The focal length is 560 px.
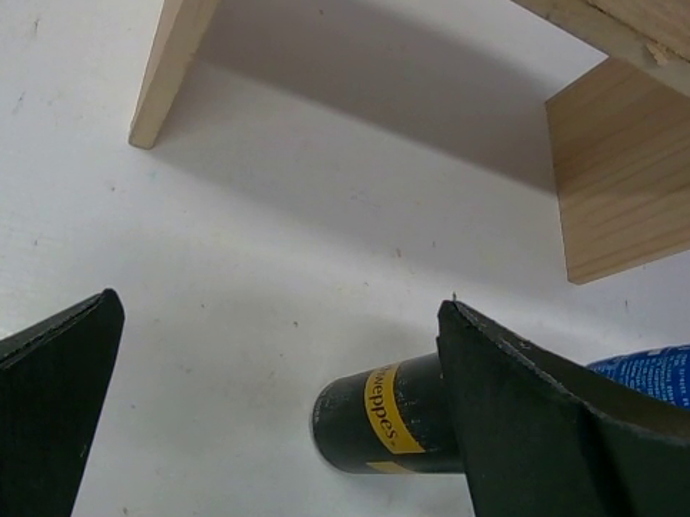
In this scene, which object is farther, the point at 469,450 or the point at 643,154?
the point at 643,154

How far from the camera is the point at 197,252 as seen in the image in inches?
13.24

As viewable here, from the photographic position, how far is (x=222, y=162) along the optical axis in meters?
0.365

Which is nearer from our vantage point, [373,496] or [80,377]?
[80,377]

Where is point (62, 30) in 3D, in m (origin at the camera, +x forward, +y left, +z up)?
(0.335, 0.179, 0.144)

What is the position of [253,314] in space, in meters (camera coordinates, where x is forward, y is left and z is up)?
(0.343, 0.057, -0.035)

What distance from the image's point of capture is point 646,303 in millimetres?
556

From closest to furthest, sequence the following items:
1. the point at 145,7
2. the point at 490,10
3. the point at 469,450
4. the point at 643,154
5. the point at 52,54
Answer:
the point at 469,450 → the point at 52,54 → the point at 145,7 → the point at 643,154 → the point at 490,10

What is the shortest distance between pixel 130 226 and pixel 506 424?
270 mm

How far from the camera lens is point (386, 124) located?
1.490 ft

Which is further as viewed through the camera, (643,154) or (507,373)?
(643,154)

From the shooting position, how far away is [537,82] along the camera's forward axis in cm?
58.6

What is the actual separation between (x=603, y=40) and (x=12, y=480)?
26.5cm

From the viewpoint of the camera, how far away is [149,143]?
33.4cm

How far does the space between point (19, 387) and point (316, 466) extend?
0.866ft

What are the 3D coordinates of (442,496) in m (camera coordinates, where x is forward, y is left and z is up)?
(0.372, -0.062, -0.154)

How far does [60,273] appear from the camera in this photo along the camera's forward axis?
29.1cm

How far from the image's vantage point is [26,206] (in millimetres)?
293

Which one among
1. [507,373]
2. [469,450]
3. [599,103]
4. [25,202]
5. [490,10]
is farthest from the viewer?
[490,10]

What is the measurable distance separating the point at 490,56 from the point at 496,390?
51.5cm

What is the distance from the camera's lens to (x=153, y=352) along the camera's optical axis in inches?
11.99

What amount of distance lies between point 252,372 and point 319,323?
57 mm

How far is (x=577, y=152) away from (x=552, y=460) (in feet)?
1.633
